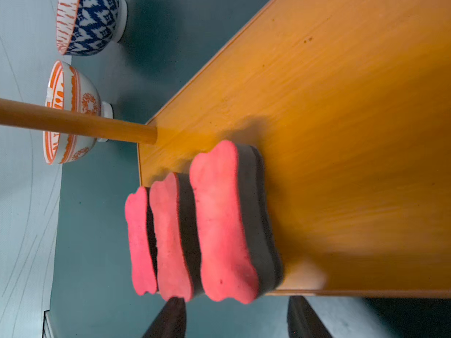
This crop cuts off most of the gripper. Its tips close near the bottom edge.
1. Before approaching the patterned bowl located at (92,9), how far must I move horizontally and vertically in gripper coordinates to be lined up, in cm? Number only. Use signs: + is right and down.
[-14.4, -11.8]
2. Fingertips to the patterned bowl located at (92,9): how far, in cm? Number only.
29.6
